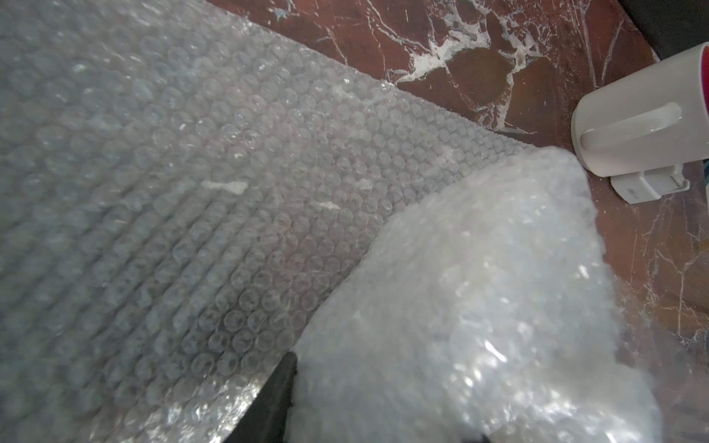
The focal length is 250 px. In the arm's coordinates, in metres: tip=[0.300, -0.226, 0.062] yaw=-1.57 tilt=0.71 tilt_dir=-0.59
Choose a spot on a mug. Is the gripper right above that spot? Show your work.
Mug: pixel (641, 120)
Going straight down, the gripper lands at: (317, 326)
Error right in the picture ≈ 0.231 m
Error up in the picture ≈ 0.130 m
Picture right, in the arm's axes = (cos(yaw), sin(yaw)) = (cos(-1.57), sin(-1.57)) = (0.001, -1.000)
Picture up, in the arm's axes = (-sin(yaw), cos(yaw)) = (1.000, 0.001)
Move = error right × picture right + error up × picture up = 0.231 × (0.001, -1.000) + 0.130 × (1.000, 0.001) = (0.130, -0.231) m
Target = tip + move = (0.300, -0.226) + (0.130, -0.231) = (0.430, -0.457) m
Distance to move = √(0.130² + (-0.231)²) = 0.265 m
Lined up (within 0.02 m)? 0.265 ≥ 0.02, so no
